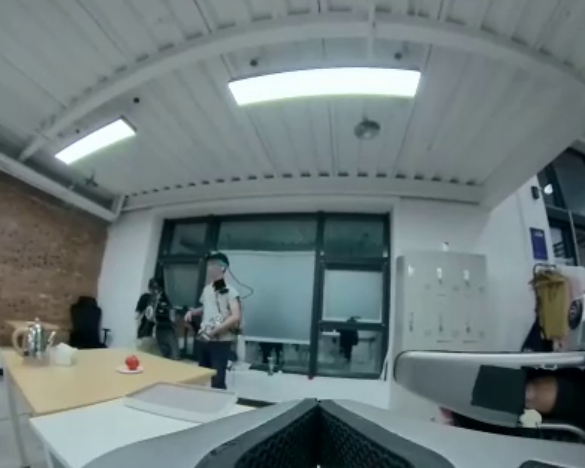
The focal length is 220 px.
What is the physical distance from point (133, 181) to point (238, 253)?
1.961 m

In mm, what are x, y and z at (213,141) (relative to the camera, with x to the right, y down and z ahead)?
(-849, -1017, 2419)

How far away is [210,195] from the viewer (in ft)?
10.374

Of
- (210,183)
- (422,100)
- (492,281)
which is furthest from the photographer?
(210,183)

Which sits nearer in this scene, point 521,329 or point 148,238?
point 521,329

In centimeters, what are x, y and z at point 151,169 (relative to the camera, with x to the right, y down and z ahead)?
(-187.9, -92.7, 288.8)

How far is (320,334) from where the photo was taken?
2591 millimetres

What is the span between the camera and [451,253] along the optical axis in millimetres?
1924

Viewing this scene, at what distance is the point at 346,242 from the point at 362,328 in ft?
3.760

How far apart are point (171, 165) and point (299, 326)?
8.706 ft

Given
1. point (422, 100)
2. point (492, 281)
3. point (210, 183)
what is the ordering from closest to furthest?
1. point (422, 100)
2. point (492, 281)
3. point (210, 183)

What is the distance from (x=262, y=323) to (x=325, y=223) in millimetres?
1608

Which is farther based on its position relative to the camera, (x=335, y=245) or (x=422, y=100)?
(x=335, y=245)

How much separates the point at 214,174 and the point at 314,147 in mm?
1396

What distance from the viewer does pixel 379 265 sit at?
2.730 meters

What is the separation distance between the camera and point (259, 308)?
9.438ft

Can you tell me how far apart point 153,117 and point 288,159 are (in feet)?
4.806

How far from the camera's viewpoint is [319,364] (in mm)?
2461

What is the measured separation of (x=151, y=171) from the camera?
2.916 m

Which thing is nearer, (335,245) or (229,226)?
(335,245)

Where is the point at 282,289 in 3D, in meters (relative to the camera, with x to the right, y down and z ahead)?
(-0.144, 0.719, 2.909)

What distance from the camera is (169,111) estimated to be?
1.993 m

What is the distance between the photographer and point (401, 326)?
6.021ft
